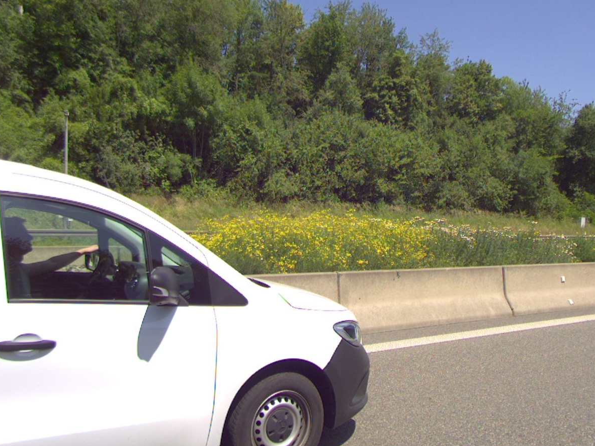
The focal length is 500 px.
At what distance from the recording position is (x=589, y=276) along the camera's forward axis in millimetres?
9995

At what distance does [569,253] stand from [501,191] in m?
39.0

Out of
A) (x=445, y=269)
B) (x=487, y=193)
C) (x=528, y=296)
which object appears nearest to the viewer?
(x=445, y=269)

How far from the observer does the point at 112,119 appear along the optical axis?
31329 mm

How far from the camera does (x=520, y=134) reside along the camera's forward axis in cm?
6061

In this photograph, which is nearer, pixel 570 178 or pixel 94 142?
pixel 94 142

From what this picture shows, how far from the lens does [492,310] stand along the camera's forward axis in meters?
8.24

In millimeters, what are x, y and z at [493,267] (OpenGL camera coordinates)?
(3376, -728, -8538)

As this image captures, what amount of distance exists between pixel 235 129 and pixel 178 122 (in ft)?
13.3

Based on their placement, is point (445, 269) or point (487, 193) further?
point (487, 193)

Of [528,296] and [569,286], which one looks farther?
[569,286]

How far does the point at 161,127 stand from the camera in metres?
35.5

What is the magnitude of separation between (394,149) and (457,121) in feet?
42.9

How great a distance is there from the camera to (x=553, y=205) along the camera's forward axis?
177 feet

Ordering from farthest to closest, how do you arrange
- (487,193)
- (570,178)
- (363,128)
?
(570,178) > (487,193) > (363,128)

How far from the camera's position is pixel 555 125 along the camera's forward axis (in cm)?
6160

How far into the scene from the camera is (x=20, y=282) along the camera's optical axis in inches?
91.0

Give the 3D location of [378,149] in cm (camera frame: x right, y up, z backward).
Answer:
(698, 609, -4265)

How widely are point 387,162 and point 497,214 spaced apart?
12.6 metres

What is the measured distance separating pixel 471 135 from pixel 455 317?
157 feet

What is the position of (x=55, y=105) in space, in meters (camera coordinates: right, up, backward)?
(-14.56, 6.82, -29.77)

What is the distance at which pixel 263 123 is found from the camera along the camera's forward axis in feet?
116

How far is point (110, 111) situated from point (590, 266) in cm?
2889
